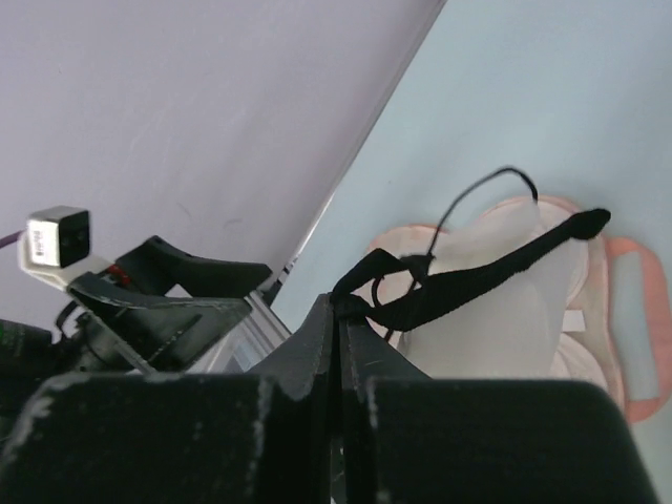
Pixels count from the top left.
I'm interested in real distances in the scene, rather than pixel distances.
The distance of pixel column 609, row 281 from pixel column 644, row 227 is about 7 cm.
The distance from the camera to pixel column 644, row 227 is 44 cm.
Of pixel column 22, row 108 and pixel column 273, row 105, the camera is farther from pixel column 273, row 105.
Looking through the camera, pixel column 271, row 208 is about 81 cm away.
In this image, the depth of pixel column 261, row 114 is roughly 71 cm.
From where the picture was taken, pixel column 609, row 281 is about 44 cm away.
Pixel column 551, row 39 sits 58 cm from the camera.
